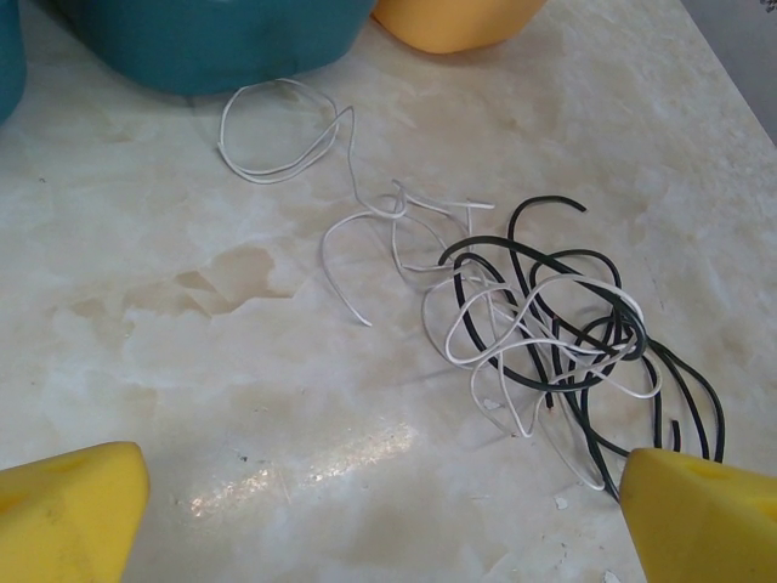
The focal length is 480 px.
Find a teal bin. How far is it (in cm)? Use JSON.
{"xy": [185, 47], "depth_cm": 18.3}
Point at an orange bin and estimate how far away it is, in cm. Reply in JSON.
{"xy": [438, 27], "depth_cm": 28.0}
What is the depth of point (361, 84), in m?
0.272
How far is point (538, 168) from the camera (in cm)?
31.1
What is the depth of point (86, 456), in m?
0.084
